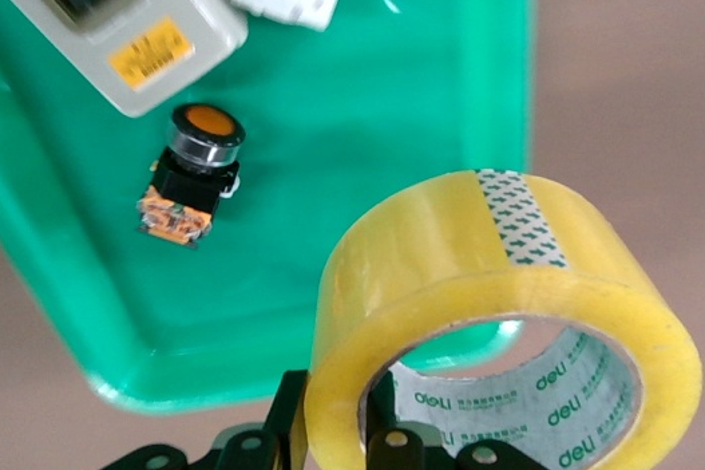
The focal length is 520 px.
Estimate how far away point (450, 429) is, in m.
0.189
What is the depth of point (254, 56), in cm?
24.5
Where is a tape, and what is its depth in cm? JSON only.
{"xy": [468, 248], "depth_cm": 12.9}
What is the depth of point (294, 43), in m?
0.243
